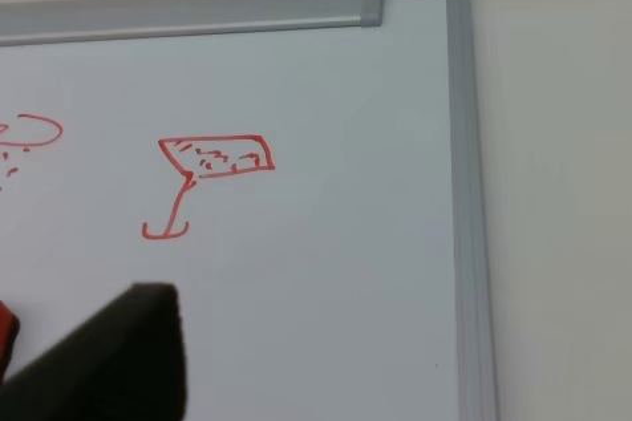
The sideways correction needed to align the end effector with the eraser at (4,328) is 0.214 meters to the left.
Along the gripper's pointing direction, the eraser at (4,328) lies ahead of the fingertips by 0.254 meters.
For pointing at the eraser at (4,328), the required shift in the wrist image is down.
